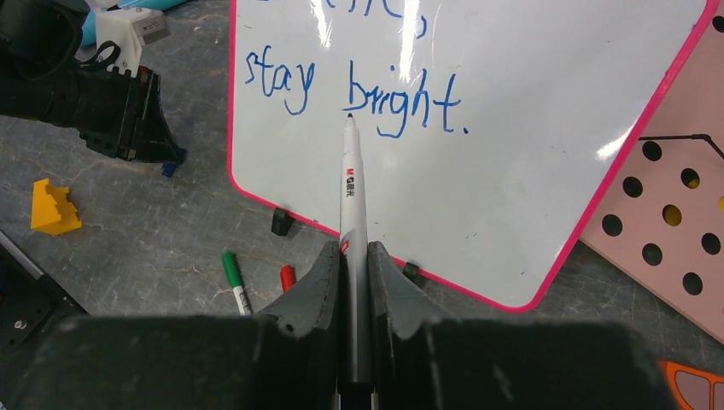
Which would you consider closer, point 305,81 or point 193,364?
point 193,364

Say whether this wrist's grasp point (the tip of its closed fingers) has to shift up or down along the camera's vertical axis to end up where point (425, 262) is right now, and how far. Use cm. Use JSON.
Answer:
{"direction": "down", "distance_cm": 3.7}

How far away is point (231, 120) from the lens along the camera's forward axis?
0.39m

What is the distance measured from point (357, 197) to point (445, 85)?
7.02 inches

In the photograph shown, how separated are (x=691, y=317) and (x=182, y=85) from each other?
0.63 metres

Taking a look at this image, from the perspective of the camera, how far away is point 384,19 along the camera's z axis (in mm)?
284

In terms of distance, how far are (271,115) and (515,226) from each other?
249 millimetres

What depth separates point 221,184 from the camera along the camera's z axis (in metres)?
0.46

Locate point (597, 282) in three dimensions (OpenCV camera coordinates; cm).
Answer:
(23.4, 7.5, 36.1)

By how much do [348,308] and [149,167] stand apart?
0.47 m

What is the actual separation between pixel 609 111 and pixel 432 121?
12.1 cm

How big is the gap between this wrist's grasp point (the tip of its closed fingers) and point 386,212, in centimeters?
20.5

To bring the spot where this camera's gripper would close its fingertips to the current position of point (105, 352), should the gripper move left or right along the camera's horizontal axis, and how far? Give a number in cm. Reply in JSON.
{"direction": "left", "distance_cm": 2.1}

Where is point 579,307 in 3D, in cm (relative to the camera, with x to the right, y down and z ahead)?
(21.3, 9.9, 35.5)

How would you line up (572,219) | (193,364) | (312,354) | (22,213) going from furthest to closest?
1. (22,213)
2. (572,219)
3. (312,354)
4. (193,364)

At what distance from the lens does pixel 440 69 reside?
281 millimetres

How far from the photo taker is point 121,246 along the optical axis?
0.45 meters

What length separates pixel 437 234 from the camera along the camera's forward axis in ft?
1.11

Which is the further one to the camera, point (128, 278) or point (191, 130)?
point (191, 130)

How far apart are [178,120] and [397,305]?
51.0cm

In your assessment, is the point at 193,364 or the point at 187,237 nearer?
the point at 193,364

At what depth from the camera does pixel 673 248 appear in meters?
0.32

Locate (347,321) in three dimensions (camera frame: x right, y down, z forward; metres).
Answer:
(-0.003, 0.032, 0.103)

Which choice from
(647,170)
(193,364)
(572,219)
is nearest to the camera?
(193,364)

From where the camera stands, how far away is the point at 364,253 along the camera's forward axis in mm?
128

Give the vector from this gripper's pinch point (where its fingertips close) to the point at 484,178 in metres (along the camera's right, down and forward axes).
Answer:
(0.102, -0.039, 0.149)

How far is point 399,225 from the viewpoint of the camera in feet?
1.15
